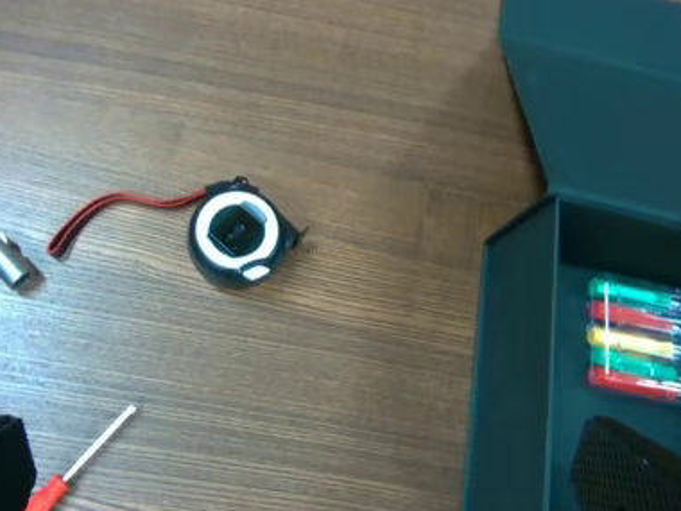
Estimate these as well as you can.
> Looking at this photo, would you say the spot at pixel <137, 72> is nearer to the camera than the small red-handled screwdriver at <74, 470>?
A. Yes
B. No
B.
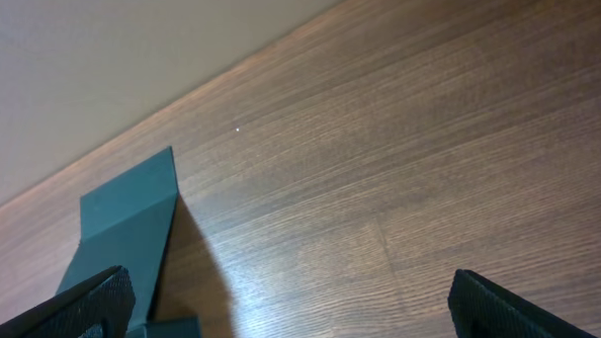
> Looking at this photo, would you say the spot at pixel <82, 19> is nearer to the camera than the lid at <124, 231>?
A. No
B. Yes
B.
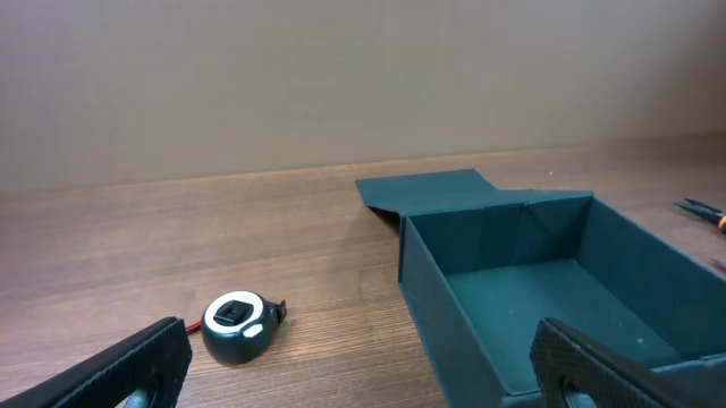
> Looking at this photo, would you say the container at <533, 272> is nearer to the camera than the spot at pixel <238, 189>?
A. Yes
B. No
A.
